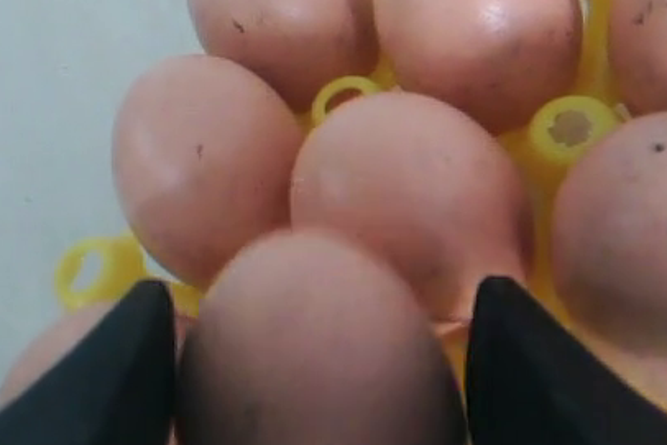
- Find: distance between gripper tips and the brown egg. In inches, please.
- The gap is 0.8 inches.
